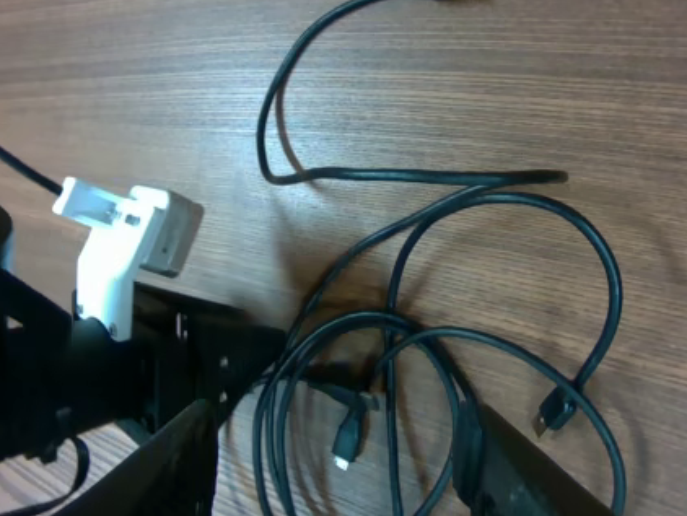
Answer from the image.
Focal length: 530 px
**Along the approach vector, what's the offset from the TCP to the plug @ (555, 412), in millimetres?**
141 millimetres.

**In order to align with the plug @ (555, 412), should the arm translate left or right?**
Right.

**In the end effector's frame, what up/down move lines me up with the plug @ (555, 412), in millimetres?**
Down 129 millimetres.

